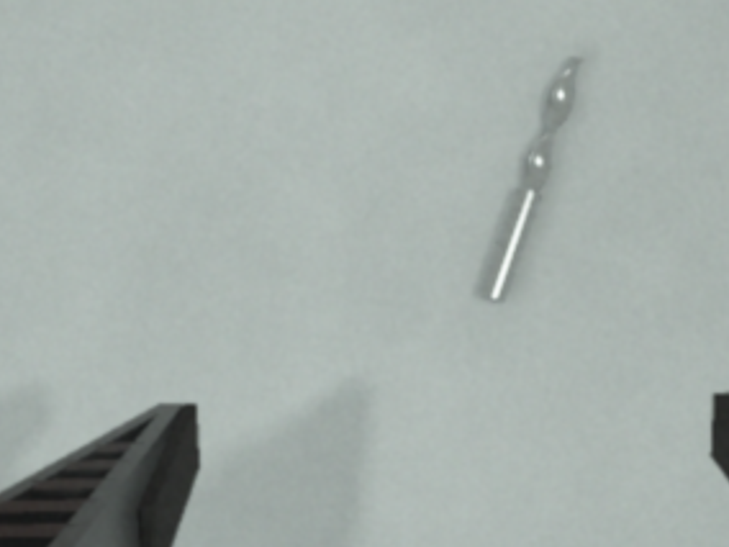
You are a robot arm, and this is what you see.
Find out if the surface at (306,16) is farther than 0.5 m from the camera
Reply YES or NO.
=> NO
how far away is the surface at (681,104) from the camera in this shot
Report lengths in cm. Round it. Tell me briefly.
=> Seen from the camera, the surface at (681,104) lies at a depth of 29 cm.
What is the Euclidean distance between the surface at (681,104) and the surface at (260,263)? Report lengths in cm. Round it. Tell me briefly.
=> The surface at (260,263) lies at a distance from the surface at (681,104) of about 12 cm.
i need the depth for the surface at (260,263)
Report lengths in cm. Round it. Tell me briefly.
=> The surface at (260,263) appears at a camera distance of 29 cm.
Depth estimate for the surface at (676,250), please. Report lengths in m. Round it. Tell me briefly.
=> The distance from the camera to the surface at (676,250) is 0.28 m.
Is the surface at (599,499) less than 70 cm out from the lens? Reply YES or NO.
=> YES
